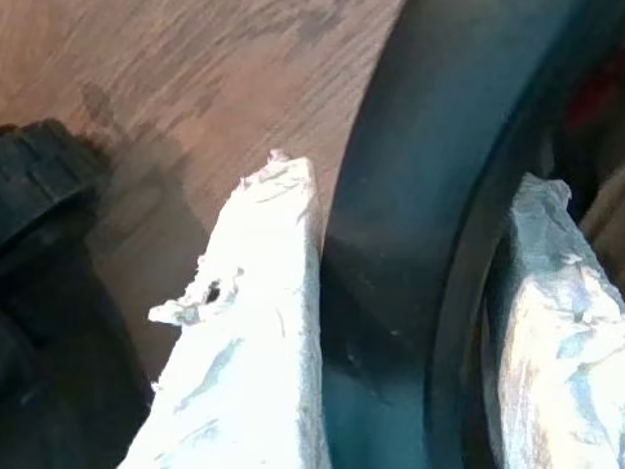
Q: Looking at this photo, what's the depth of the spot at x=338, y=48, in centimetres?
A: About 50.6 cm from the camera.
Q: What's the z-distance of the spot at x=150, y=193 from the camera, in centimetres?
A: The depth is 59.9 cm.
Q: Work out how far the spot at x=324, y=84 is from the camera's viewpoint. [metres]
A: It's 0.519 m away.
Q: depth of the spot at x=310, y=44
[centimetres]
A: Roughly 51.2 cm.
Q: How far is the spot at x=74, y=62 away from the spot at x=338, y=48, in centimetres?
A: About 19.8 cm apart.
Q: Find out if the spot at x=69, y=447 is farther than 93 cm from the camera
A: Nope
